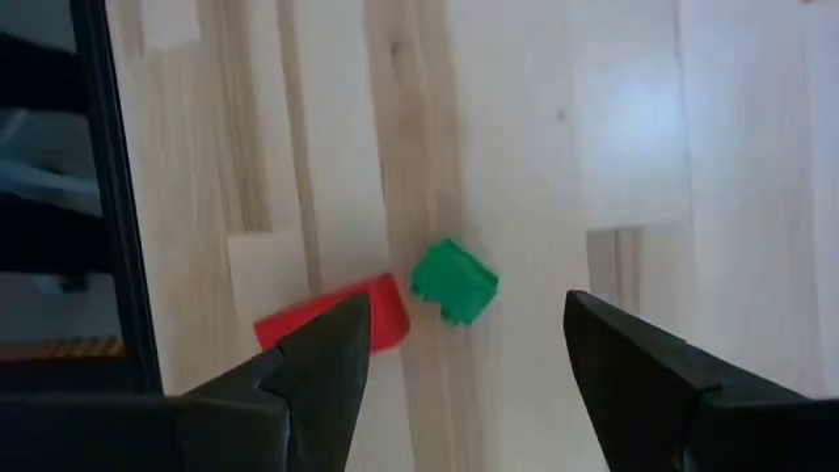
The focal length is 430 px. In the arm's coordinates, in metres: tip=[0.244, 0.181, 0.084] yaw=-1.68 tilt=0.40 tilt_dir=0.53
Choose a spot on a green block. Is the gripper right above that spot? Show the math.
Green block: at (452, 281)
Going straight down, the gripper lands at: (490, 278)
Gap right in the image ≈ -0.014 m
Gap up in the image ≈ -0.002 m
Image right, in the arm's axes = (cos(yaw), sin(yaw)) = (cos(-1.68), sin(-1.68)) = (-0.109, -0.994)
Image up, in the arm's axes = (-sin(yaw), cos(yaw)) = (0.994, -0.109)
Move = gap right × image right + gap up × image up = -0.014 × (-0.109, -0.994) + (-0.002) × (0.994, -0.109) = (0.000, 0.014) m
Goal = tip + move = (0.244, 0.181) + (0.000, 0.014) = (0.244, 0.195) m
Distance to move = √(0.000² + 0.014²) = 0.014 m
Lined up (within 0.02 m)? 0.014 < 0.02, so yes
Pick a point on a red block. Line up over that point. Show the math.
Red block: at (391, 325)
Going straight down, the gripper lands at: (490, 278)
Gap right in the image ≈ -0.042 m
Gap up in the image ≈ -0.023 m
Image right, in the arm's axes = (cos(yaw), sin(yaw)) = (cos(-1.68), sin(-1.68)) = (-0.109, -0.994)
Image up, in the arm's axes = (-sin(yaw), cos(yaw)) = (0.994, -0.109)
Move = gap right × image right + gap up × image up = -0.042 × (-0.109, -0.994) + (-0.023) × (0.994, -0.109) = (-0.018, 0.044) m
Goal = tip + move = (0.244, 0.181) + (-0.018, 0.044) = (0.226, 0.225) m
Distance to move = √((-0.018)² + 0.044²) = 0.048 m
Already lined up (within 0.02 m)? 0.048 ≥ 0.02, so no
